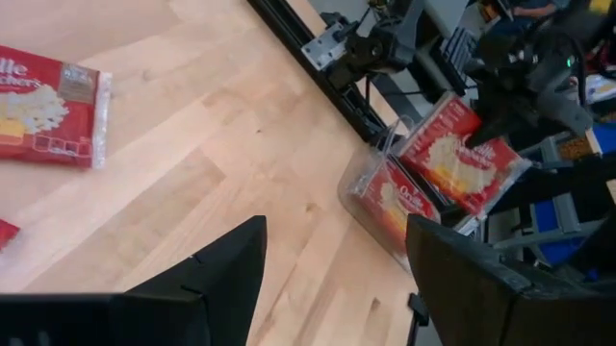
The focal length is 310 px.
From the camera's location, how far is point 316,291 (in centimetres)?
39.9

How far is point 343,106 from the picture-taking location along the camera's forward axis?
576 mm

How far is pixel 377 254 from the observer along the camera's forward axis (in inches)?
19.83

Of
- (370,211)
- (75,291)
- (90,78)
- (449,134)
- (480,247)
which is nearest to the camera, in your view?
(480,247)

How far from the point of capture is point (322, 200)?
1.537 ft

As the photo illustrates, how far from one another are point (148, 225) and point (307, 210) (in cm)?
20.7

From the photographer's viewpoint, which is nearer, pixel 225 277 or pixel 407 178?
pixel 225 277

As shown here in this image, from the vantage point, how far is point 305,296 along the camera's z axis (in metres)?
0.39

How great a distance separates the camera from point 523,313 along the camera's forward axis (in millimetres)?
57

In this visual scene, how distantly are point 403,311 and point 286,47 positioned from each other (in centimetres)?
48.5

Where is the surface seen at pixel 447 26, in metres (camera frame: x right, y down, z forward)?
(0.340, -0.373, 0.769)

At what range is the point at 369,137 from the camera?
593mm

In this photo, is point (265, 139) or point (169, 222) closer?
point (169, 222)

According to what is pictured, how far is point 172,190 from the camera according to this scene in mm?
328

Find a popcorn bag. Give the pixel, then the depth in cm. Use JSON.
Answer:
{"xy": [462, 158], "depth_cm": 41.7}

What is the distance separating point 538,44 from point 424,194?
25.5cm

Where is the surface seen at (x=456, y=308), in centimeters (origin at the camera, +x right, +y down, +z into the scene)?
(3.7, 3.4, 7.8)

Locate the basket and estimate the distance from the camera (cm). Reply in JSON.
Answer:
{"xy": [391, 196], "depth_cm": 48.2}

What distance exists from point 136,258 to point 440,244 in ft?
0.94
